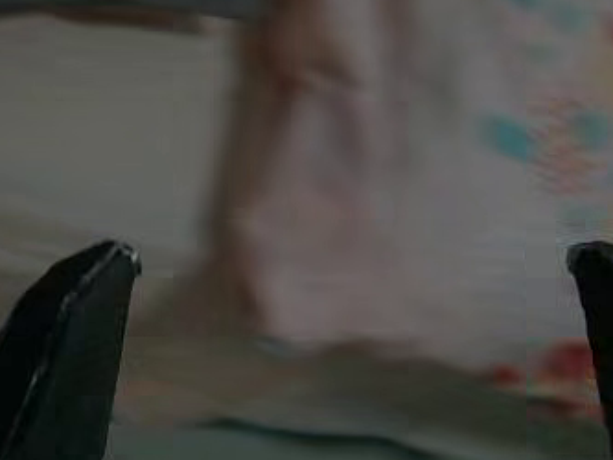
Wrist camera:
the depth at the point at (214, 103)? 414 millimeters
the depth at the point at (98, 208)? 361 millimeters
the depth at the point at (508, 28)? 425 millimeters
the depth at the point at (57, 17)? 367 millimeters
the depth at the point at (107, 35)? 382 millimeters
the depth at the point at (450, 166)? 391 millimeters
